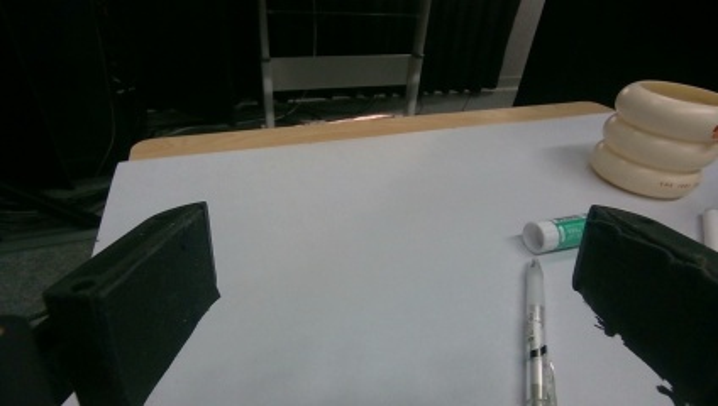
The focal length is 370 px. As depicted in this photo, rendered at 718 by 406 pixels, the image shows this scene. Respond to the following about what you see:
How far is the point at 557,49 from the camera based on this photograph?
1349mm

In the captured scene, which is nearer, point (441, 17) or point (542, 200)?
point (542, 200)

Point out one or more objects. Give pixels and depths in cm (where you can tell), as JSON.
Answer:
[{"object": "clear pen", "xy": [537, 325]}, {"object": "glue stick", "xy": [556, 232], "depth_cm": 28.9}]

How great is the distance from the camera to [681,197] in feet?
1.284

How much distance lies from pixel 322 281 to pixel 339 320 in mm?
34

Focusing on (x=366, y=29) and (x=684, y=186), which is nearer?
(x=684, y=186)

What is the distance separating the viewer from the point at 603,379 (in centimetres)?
21.0

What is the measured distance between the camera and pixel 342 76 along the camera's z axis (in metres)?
1.787

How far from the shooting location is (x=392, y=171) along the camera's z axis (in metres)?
0.391

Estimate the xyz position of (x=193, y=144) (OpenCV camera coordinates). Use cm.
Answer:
(-20.3, -7.3, 45.0)

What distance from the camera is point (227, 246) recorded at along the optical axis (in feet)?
0.920

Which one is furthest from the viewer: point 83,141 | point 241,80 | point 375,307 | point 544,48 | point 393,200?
point 241,80

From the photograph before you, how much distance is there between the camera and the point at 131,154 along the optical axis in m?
0.432

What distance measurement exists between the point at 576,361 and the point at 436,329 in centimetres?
8.4

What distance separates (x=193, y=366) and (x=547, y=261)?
0.261m

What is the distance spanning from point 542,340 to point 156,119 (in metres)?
1.970

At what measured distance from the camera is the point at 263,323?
226 mm

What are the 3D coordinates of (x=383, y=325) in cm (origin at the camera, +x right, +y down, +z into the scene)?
(1.5, 7.6, 23.1)
